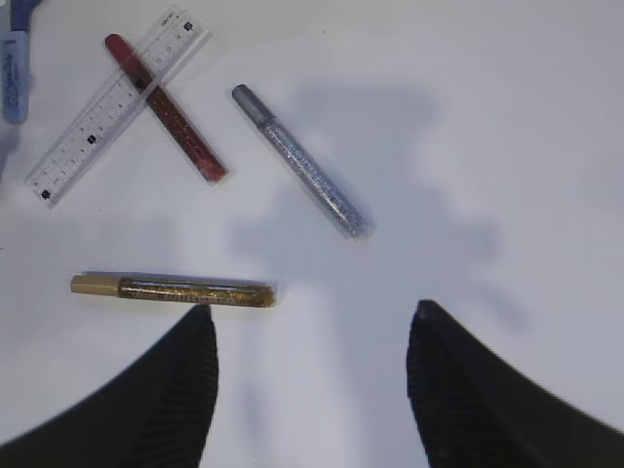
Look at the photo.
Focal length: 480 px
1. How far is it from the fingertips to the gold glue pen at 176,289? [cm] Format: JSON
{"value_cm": 19.9}
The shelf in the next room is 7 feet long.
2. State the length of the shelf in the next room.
The shelf in the next room is 7 feet long.
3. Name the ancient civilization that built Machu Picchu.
Machu Picchu was built by the Inca civilization.
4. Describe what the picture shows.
Red, silver and gold glittery pens lie on a white surface near a clear ruler and a partly visible blue object, with two dark gripper fingers at the bottom edge.
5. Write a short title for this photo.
Glitter pens and a ruler
